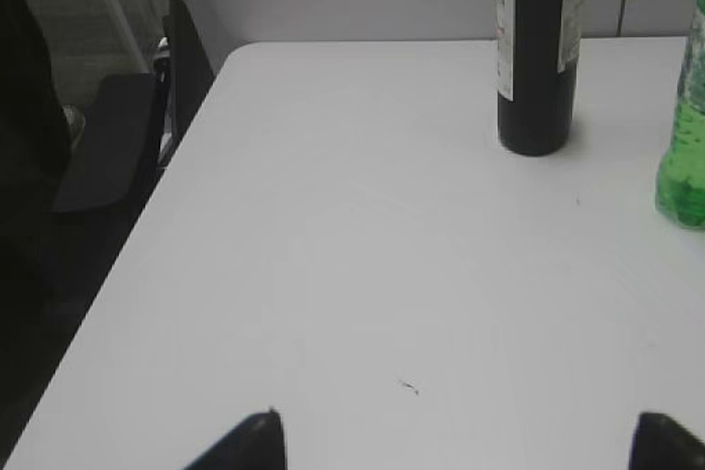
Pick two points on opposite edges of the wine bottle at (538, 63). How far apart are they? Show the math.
Real size ~ 5.6 cm
Edge pixels: (498, 63), (577, 63)
Size in pixels = 577 - 498 = 79 px
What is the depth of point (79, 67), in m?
2.017
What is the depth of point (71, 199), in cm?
54.6
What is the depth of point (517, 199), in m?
0.492
